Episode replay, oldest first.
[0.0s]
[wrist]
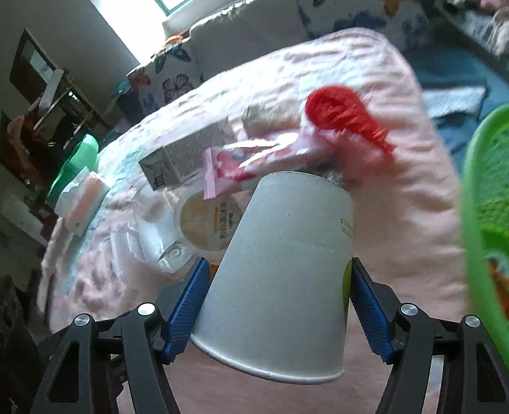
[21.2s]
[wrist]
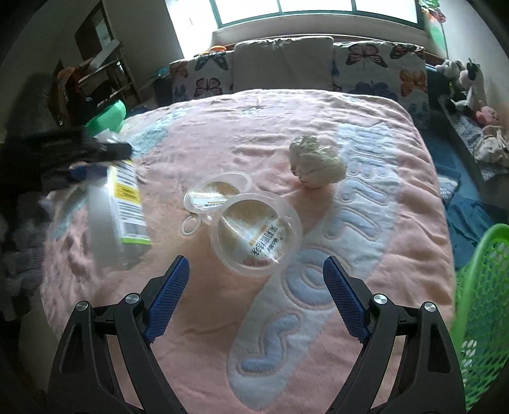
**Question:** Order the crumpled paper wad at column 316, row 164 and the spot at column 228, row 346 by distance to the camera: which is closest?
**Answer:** The spot at column 228, row 346 is closer to the camera.

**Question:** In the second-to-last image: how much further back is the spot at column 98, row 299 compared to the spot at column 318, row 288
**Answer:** Something like 21.4 centimeters.

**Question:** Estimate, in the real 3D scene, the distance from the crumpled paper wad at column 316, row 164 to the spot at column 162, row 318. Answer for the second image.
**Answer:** Close to 16.5 centimeters.

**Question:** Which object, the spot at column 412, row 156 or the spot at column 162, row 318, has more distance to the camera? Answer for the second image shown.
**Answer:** The spot at column 412, row 156 is deeper.

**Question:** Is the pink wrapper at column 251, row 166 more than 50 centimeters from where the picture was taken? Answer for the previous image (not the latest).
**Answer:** No

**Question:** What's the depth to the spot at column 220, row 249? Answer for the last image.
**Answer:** Around 13.7 centimeters.

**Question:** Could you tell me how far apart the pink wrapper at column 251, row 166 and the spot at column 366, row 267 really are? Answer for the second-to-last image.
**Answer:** approx 11.6 centimeters

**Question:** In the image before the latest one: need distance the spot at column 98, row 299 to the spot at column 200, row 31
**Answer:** About 121.7 centimeters, straight-line.

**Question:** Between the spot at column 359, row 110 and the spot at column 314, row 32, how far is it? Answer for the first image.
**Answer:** They're about 95.7 centimeters apart.

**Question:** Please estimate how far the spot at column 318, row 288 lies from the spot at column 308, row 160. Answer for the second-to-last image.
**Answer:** approx 12.8 centimeters

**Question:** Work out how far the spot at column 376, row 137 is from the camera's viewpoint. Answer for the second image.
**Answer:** Depth: 24.6 centimeters.

